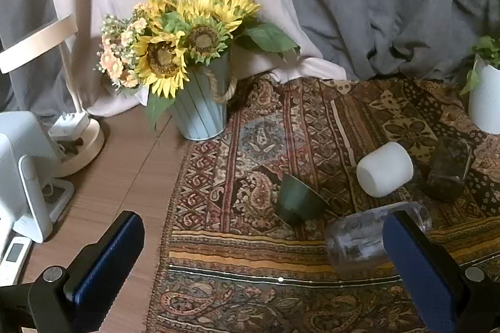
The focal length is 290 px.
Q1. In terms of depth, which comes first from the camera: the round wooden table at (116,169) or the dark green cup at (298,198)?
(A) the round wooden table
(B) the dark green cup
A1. B

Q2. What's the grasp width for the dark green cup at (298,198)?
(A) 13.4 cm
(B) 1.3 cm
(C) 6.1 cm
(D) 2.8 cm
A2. C

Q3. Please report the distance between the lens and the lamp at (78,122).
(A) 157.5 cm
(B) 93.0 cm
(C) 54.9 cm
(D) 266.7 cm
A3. C

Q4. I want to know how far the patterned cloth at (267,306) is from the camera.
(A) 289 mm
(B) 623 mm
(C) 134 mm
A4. A

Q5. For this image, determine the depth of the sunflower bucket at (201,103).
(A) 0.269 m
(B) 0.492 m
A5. B

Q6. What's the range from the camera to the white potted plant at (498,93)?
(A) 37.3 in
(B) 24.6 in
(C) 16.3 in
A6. C

